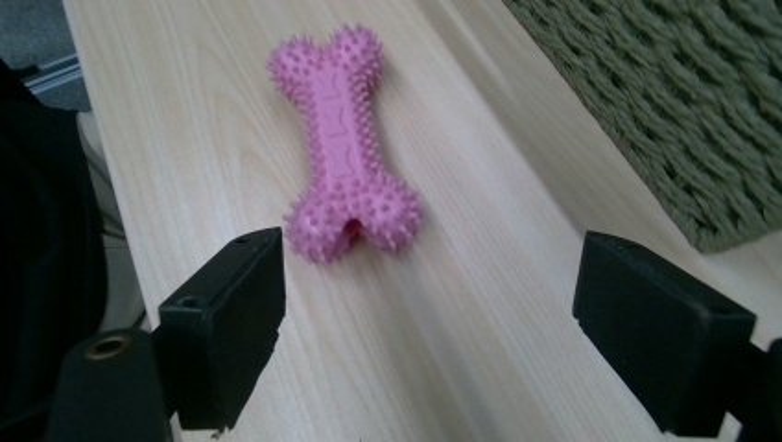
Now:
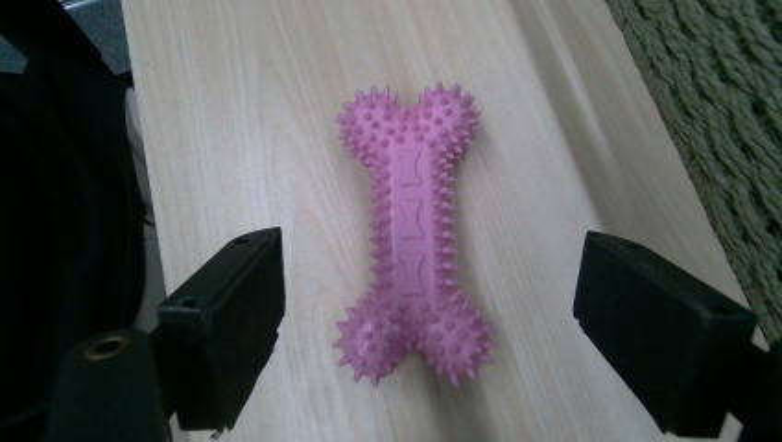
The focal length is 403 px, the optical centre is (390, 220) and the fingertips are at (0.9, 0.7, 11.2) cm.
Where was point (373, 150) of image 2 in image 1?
[297, 79]
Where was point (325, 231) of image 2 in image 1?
[269, 165]
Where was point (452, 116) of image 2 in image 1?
[359, 44]
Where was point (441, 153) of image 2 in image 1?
[354, 73]
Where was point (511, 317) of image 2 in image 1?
[439, 203]
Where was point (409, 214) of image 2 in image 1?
[333, 117]
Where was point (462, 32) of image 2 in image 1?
[364, 1]
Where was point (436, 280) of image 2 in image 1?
[361, 161]
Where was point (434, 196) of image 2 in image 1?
[352, 102]
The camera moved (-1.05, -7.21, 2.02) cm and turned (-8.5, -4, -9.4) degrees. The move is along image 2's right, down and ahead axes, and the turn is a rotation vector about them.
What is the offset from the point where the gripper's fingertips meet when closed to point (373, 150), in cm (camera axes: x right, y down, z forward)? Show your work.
In image 1: (297, 79)
Lens distortion: small
Corrected for the turn = (297, 79) rotated by (8.5, 4, 9.4) degrees = (351, -2)
Parallax in y = -2 − 150 = -152 px
Pixels from centre = -2 − 220 = -222 px
Depth = (focal length × move down − pixels from centre × move ahead) / parallax = (403 × (-7.21) − (-222) × 2.02) / (-152) = (-2905.63 − (-448.44)) / (-152) = -2457.19 / (-152) = 16.2 cm
Right of the camera = (x − centre x) × depth / focal length = (373 − 390) × 16.2 / 403 = -0.7 cm
Down from the camera = (y − centre y) × depth / focal length = (150 − 220) × 16.2 / 403 = -2.8 cm
Offset = (right, down, depth) − fingertips = (-0.7, -2.8, 16.2) − (0.9, 0.7, 11.2) = (-1.6, -3.5, 5.0) cm
Between the fingers? no
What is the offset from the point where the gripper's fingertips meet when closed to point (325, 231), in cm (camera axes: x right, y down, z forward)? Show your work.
In image 1: (269, 165)
Lens distortion: small
Corrected for the turn = (269, 165) rotated by (8.5, 4, 9.4) degrees = (311, 87)
Parallax in y = 87 − 231 = -144 px
Pixels from centre = 87 − 220 = -133 px
Depth = (focal length × move down − pixels from centre × move ahead) / parallax = (403 × (-7.21) − (-133) × 2.02) / (-144) = (-2905.63 − (-268.66)) / (-144) = -2636.97 / (-144) = 18.3 cm
Right of the camera = (x − centre x) × depth / focal length = (325 − 390) × 18.3 / 403 = -3.0 cm
Down from the camera = (y − centre y) × depth / focal length = (231 − 220) × 18.3 / 403 = 0.5 cm
Offset = (right, down, depth) − fingertips = (-3.0, 0.5, 18.3) − (0.9, 0.7, 11.2) = (-3.9, -0.2, 7.1) cm
Between the fingers? no
